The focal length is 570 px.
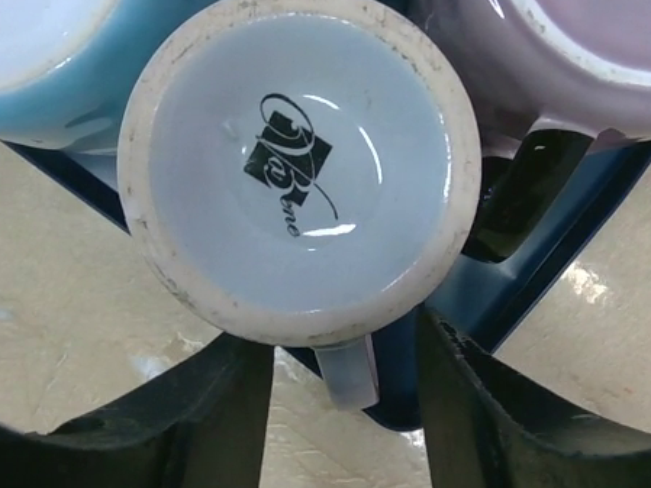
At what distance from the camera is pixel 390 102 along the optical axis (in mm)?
103

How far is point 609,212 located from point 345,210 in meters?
0.115

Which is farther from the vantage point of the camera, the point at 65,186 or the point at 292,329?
the point at 65,186

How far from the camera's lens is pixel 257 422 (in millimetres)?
117

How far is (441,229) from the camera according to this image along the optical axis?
0.102 metres

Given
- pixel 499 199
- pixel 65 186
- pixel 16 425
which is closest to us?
pixel 499 199

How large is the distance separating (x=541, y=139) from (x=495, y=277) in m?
0.085

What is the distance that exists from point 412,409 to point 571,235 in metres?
0.083

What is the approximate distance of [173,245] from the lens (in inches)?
4.17

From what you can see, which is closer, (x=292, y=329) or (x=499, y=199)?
(x=292, y=329)

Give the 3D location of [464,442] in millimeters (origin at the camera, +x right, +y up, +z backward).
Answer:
(20, -28, -80)

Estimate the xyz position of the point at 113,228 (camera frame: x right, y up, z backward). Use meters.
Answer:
(-0.075, 0.006, -0.206)

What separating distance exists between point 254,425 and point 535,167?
8.2 cm

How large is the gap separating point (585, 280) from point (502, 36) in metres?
0.119

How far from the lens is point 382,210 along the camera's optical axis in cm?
10.7

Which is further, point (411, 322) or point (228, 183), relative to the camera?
point (411, 322)

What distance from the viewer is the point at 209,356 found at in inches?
4.21

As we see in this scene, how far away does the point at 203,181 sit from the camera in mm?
108

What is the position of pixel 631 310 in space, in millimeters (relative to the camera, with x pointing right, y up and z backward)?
(110, -24, -199)

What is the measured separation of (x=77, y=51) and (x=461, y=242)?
0.081 metres

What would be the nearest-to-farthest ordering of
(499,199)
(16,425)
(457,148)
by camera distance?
(457,148) → (499,199) → (16,425)

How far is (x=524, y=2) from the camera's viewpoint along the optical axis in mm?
106

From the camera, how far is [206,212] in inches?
4.27
